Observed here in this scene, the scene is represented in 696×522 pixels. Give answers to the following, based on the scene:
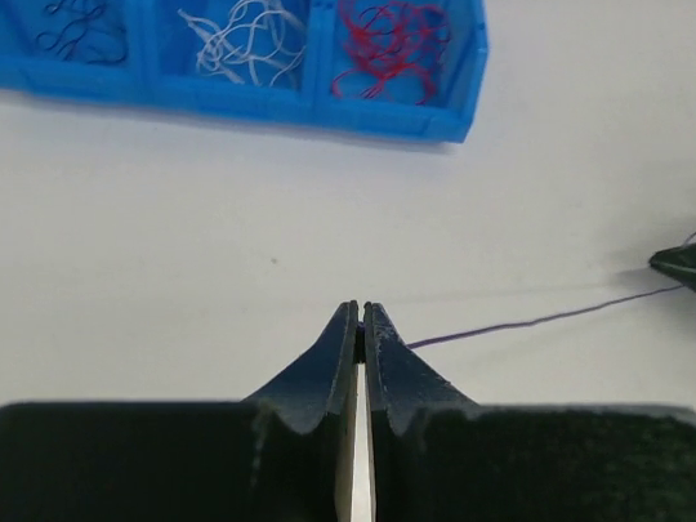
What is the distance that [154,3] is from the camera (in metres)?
0.43

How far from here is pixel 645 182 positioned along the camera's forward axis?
534mm

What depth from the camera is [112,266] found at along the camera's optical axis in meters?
0.44

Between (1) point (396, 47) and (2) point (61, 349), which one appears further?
(1) point (396, 47)

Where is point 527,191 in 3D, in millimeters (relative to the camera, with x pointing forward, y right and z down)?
(512, 185, -72)

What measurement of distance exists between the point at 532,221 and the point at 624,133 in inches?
7.10

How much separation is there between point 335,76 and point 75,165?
27.6 centimetres

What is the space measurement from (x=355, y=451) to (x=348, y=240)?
382 millimetres

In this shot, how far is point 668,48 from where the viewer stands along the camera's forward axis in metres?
0.64

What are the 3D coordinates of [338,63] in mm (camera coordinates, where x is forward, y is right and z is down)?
(560, -11, -220)

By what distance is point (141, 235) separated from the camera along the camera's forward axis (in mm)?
452

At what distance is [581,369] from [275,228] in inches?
11.87

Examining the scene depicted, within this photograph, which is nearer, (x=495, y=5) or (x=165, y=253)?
(x=165, y=253)

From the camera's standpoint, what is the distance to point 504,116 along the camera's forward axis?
0.55 m

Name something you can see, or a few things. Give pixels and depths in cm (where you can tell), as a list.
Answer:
- blue bin [248, 92]: 46.6 cm
- cable [531, 322]

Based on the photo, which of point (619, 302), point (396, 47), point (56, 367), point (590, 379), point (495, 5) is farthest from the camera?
point (495, 5)

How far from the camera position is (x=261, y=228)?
46.5 centimetres

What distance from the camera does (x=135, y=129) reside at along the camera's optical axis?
498mm
